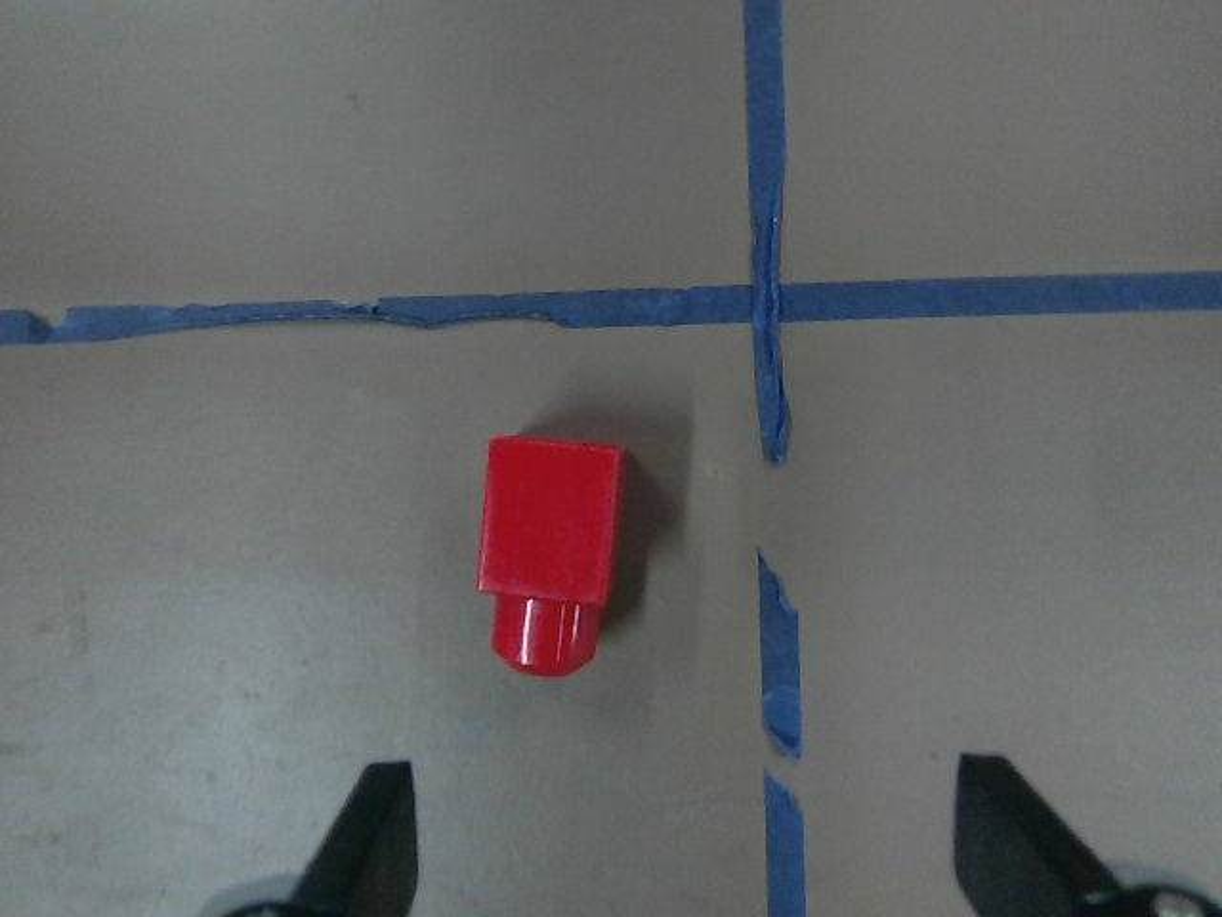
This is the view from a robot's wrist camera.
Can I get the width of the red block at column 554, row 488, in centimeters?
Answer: I'd say 3.1 centimeters.
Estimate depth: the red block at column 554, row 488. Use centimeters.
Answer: It's about 20.7 centimeters away.
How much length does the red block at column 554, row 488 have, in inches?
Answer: Roughly 2.2 inches.
